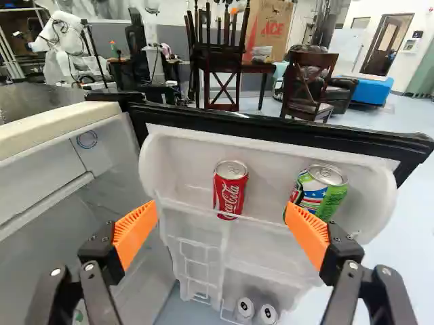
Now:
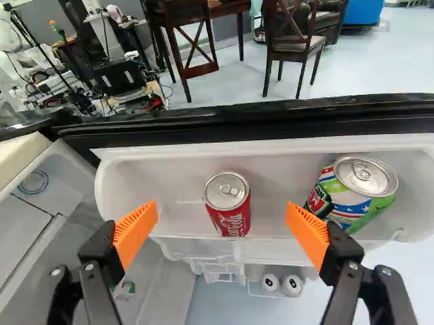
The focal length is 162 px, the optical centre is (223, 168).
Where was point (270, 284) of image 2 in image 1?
[245, 308]
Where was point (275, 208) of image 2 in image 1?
[264, 204]
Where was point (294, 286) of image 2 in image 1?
[269, 316]
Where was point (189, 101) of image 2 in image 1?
hidden
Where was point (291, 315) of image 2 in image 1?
out of view
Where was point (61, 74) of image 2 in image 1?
[106, 83]
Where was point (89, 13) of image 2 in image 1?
[147, 45]
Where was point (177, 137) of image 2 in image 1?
[208, 126]
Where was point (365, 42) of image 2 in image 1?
[369, 118]
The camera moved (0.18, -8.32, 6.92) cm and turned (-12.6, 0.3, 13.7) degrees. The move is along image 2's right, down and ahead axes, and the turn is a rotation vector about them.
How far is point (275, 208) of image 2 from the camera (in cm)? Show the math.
In image 1: (264, 204)
Lens distortion: small
Without the rotation = (264, 204) rotated by (12.6, -0.3, -13.7) degrees = (265, 158)
Parallax in y = 158 - 208 = -50 px
Pixels from centre = 158 - 168 = -10 px
Depth = (focal length * move down - pixels from centre * move ahead) / parallax = (162 * (-8.32) - (-10) * 6.92) / (-50) = (-1347.84 - (-69.2)) / (-50) = -1278.64 / (-50) = 25.6 cm
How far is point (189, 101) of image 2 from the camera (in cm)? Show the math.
In image 1: hidden, so can't triangulate
Depth by eye ~ 190.1 cm
